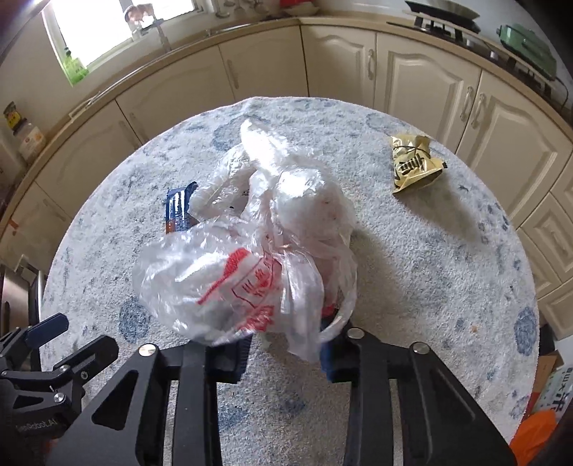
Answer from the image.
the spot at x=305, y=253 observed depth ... 3.2 in
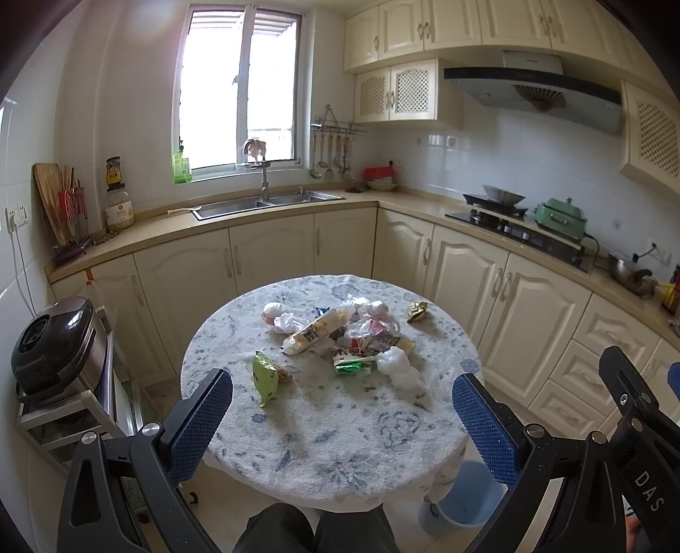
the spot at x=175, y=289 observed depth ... 37.3 in
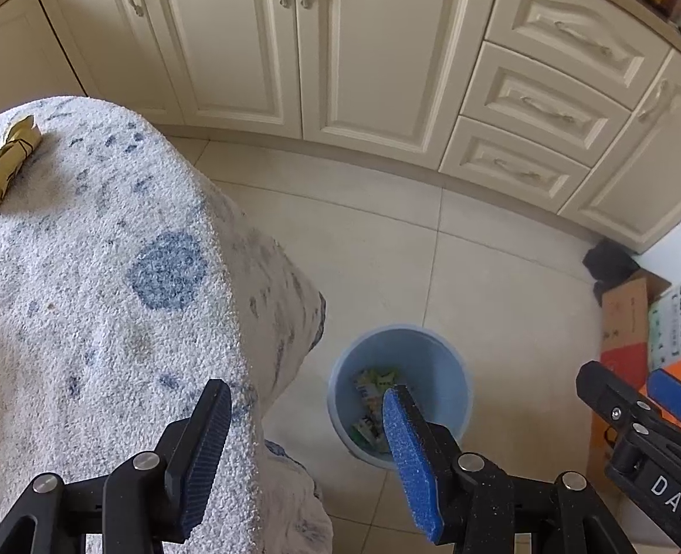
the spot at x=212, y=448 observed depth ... 3.4 in
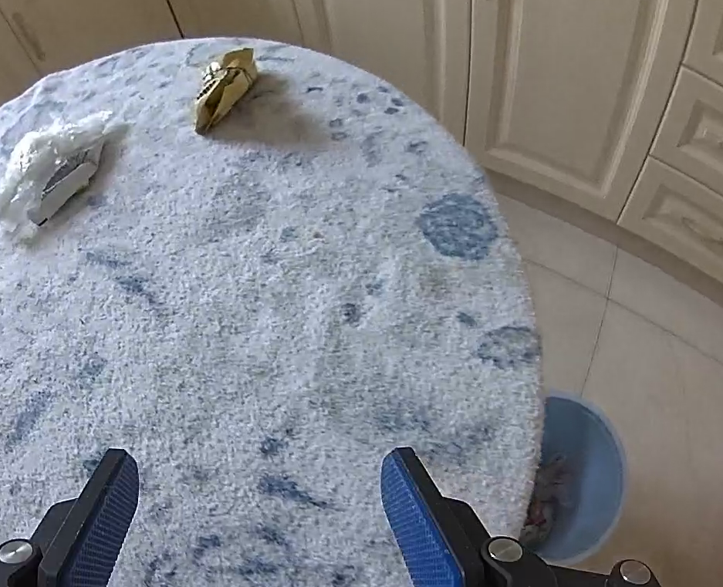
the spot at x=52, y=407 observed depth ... 7.1 in
